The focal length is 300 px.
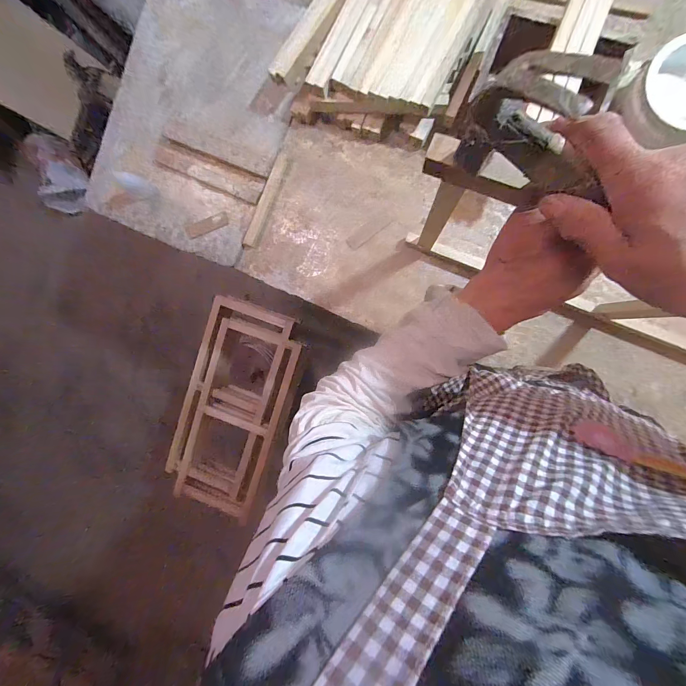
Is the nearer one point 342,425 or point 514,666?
point 514,666

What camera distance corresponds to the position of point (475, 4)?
0.442 meters

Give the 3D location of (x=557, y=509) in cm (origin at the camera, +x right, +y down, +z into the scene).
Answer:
(12.5, 9.7, 17.8)

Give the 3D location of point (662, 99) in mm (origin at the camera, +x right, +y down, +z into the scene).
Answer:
(420, -320, 400)

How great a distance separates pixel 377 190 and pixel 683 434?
66.8cm

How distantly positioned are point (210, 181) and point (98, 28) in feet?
4.270

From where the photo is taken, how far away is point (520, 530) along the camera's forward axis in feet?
0.548

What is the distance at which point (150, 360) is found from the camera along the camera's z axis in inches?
53.93

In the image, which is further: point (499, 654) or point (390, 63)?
point (390, 63)

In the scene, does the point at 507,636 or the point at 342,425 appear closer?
the point at 507,636

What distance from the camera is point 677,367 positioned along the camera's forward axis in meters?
0.499

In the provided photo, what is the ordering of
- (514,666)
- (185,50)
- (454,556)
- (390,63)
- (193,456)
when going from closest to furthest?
1. (514,666)
2. (454,556)
3. (390,63)
4. (185,50)
5. (193,456)

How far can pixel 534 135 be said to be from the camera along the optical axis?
191 millimetres

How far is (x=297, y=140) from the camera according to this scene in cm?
56.5

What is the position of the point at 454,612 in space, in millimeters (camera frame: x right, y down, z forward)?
(51, 124, 140)

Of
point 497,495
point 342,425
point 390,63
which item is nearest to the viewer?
point 497,495

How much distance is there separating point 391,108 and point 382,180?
0.338 ft

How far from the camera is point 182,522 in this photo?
43.49 inches

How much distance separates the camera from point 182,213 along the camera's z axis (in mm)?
605

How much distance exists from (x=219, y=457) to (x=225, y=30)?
1.204 m

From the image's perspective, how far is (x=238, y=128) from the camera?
0.575 metres

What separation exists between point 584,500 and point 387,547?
0.412 ft

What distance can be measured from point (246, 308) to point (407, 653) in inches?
40.76
